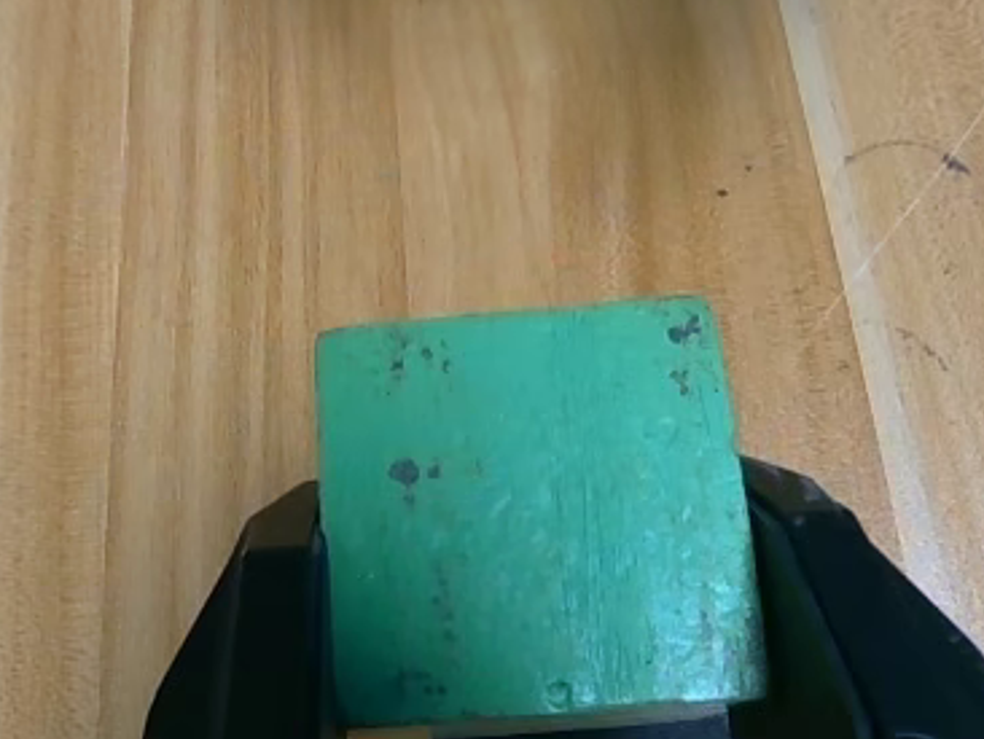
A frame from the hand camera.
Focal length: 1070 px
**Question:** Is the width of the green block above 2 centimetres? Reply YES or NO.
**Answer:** YES.

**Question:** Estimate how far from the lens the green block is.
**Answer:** The green block is at a depth of 10.2 centimetres.

